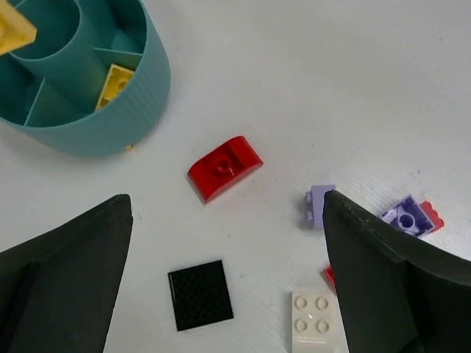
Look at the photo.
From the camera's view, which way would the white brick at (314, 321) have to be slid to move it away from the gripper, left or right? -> right
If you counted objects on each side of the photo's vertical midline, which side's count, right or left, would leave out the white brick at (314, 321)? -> left
